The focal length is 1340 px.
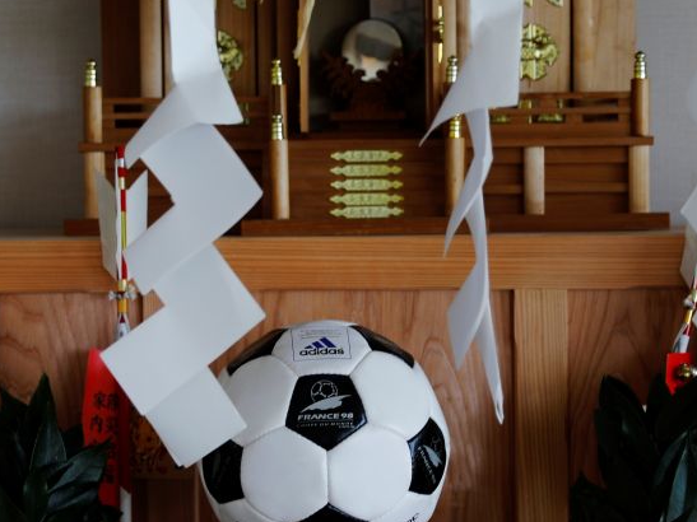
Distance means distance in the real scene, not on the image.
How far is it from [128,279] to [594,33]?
636mm

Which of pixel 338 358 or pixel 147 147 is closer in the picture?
pixel 147 147

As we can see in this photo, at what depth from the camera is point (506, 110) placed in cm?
161

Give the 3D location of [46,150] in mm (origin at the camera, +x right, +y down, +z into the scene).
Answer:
(-402, -146, 1798)

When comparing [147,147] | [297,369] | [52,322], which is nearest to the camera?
[147,147]

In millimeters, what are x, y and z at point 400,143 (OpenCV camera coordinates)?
(61, -137, 1573)

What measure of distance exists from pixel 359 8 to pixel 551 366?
532 mm

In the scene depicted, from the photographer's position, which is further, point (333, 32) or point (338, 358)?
point (333, 32)

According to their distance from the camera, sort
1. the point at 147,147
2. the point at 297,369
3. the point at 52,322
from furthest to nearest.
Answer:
the point at 52,322, the point at 297,369, the point at 147,147

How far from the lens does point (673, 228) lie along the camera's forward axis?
5.56ft

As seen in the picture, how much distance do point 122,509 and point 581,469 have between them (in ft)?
1.70

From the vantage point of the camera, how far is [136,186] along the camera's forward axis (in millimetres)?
1409

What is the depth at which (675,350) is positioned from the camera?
1.43 meters

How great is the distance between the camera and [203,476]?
131 cm

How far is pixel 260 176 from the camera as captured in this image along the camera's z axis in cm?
162

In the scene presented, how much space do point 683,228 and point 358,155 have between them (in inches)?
16.0

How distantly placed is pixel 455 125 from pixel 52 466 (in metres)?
0.58

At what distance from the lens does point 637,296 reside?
4.86 ft

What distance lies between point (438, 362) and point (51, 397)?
16.7 inches

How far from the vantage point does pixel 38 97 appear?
180 cm

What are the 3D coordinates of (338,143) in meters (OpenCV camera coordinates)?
(-0.01, -0.14, 1.57)

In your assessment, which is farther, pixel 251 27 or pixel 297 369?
pixel 251 27

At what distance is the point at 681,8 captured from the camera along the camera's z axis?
1.76 m
